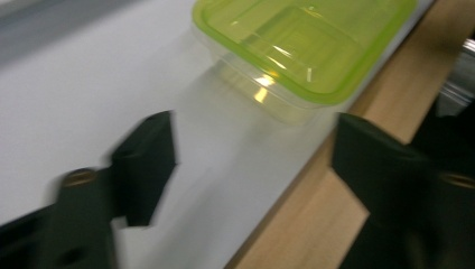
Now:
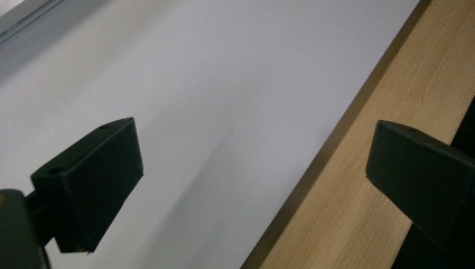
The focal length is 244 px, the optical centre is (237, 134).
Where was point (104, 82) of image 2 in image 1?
[89, 100]
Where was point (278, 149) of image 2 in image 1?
[245, 191]
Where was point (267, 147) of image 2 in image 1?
[236, 187]
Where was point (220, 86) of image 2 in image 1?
[201, 124]
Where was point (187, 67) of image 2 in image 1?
[173, 100]
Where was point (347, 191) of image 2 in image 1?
[296, 230]
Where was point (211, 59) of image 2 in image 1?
[196, 97]
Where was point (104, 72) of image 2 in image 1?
[90, 89]
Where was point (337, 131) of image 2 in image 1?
[294, 179]
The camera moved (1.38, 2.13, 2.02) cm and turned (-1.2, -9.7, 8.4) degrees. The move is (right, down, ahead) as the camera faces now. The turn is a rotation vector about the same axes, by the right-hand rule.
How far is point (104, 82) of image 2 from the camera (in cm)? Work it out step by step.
Match in image 1: (89, 100)
Lens distortion: small
With the camera's turn undone = (89, 100) rotated by (1.2, 9.7, -8.4) degrees = (137, 115)
Parallax in x = 137 - 104 = 33 px
Pixels from centre = 137 - 237 = -100 px
Depth = (focal length · move right - pixels from centre · move ahead) / parallax = (244 · 1.38 - (-100) · 2.02) / 33 = (336.72 - (-202)) / 33 = 538.72 / 33 = 16.3 cm
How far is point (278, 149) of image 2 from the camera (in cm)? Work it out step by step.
Match in image 1: (245, 191)
Lens distortion: small
With the camera's turn undone = (245, 191) rotated by (1.2, 9.7, -8.4) degrees = (295, 182)
Parallax in y = 182 - 149 = 33 px
Pixels from centre = 182 - 134 = 48 px
Depth = (focal length · move down - pixels from centre · move ahead) / parallax = (244 · 2.13 - 48 · 2.02) / 33 = (519.72 - 96.96) / 33 = 422.76 / 33 = 12.8 cm
